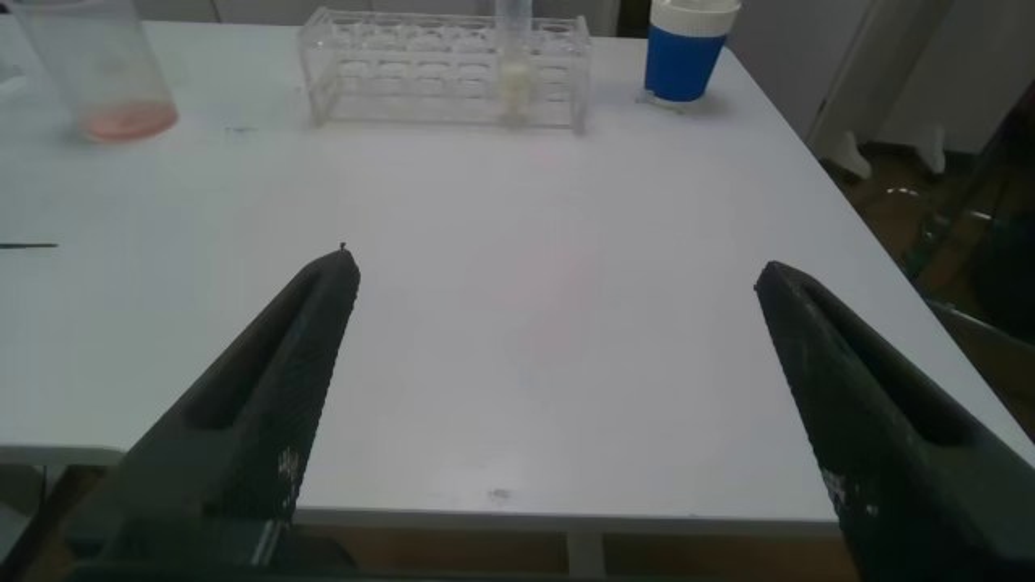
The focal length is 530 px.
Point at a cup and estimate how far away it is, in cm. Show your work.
Position in the image: (691, 23)
Edges: (649, 48), (718, 54)
Span in the image = √((718 - 649)² + (54 - 48)²) = 69 px
Actual span ≈ 6.2 cm
Depth = focal length · actual span / span in the image = 530 · 6.2 / 69 = 47.6 cm
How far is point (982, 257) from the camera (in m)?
1.272
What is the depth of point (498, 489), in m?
0.231
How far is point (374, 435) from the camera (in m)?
0.249
